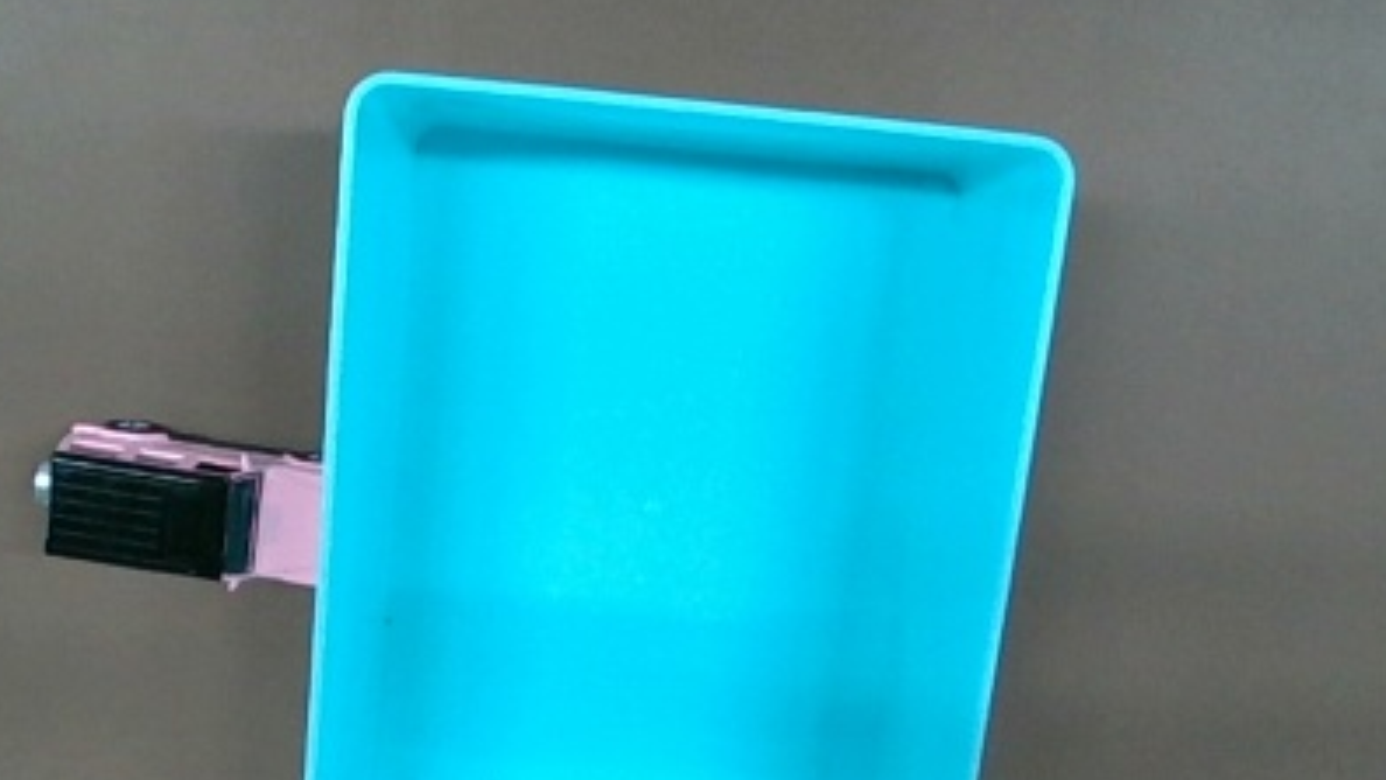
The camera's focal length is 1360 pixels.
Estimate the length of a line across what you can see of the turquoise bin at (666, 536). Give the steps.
Physical size ~ 23.9 cm
Edge pixels: (327, 511), (1006, 577)
Apparent size = sqrt((1006 - 327)**2 + (577 - 511)**2) = 682 px
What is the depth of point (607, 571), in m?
0.568
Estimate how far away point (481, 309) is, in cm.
54.9
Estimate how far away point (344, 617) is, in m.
0.507
